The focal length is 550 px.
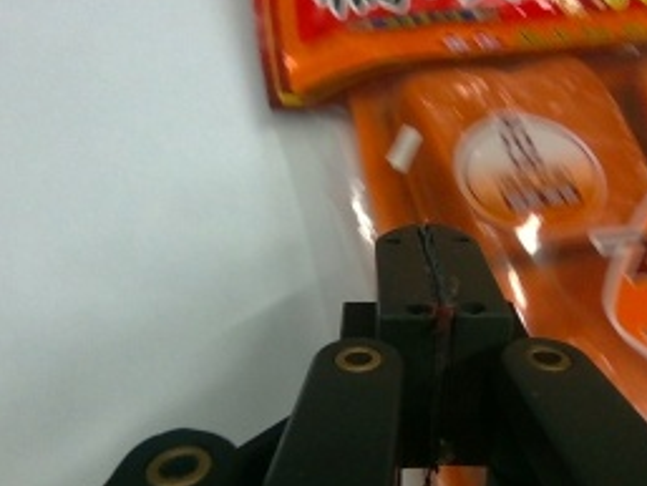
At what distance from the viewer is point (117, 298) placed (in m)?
0.14

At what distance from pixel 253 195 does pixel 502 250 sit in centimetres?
6.7

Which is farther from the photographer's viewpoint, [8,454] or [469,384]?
[8,454]

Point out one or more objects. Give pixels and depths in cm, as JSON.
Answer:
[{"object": "orange snack bag", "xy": [645, 265], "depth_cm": 11.6}]

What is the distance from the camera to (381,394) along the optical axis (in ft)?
0.21

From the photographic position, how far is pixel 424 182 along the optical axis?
0.14 meters

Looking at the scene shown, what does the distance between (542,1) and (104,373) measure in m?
0.16

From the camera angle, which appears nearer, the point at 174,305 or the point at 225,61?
the point at 174,305

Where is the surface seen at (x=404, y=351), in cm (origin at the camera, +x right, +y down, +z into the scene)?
(1.2, 1.6, 7.8)

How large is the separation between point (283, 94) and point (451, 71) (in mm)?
47

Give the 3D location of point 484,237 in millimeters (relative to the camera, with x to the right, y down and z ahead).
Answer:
(36, -1, 119)

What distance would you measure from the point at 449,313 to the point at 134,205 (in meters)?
0.10

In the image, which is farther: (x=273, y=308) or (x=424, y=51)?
(x=424, y=51)

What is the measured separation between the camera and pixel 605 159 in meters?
0.13

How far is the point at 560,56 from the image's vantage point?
0.15 metres

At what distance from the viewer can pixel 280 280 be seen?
0.14 meters

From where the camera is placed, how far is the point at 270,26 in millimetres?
163

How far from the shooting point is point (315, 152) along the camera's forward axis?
155 millimetres
